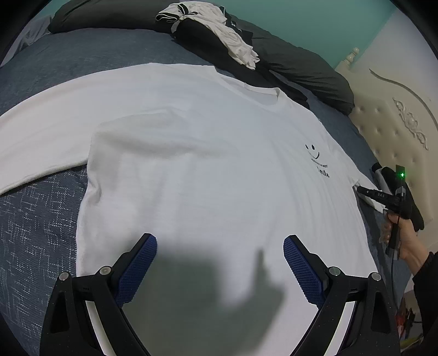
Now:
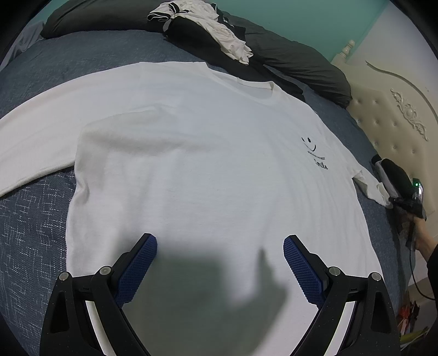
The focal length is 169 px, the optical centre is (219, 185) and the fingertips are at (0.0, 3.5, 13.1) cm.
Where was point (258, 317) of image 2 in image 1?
[255, 317]
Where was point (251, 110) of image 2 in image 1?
[258, 117]
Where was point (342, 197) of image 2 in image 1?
[342, 204]
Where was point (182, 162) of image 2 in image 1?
[194, 166]
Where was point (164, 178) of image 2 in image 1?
[176, 182]
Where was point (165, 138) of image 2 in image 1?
[177, 142]
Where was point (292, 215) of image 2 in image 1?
[294, 221]
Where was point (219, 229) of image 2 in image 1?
[226, 233]
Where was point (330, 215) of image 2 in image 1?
[330, 222]
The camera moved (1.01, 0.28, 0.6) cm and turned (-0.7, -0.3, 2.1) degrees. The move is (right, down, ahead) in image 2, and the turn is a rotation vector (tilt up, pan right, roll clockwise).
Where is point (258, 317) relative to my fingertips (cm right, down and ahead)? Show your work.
In image 1: (255, 317)
Lens distortion: too large to triangulate
Depth by eye ≈ 11.1 cm
Right of the camera ≈ 3.4 cm
Down from the camera ≈ 11.6 cm
From the fingertips = (right, down, depth) - fingertips = (3.4, 11.6, 11.1) - (0.0, 3.5, 13.1) = (3.4, 8.1, -2.0) cm
Between the fingers? no
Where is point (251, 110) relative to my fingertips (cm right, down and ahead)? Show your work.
In image 1: (258, 117)
Lens distortion: small
Without the rotation = (258, 117) rotated by (0.7, 0.3, -2.1) degrees = (257, 113)
Shift in x = 257 - 251 = 6 px, too small to triangulate
Depth by eye ≈ 26.6 cm
Right of the camera ≈ 5.5 cm
Down from the camera ≈ -13.0 cm
From the fingertips = (right, down, depth) - fingertips = (5.5, -13.0, 26.6) - (0.0, 3.5, 13.1) = (5.5, -16.5, 13.5) cm
Between the fingers? no
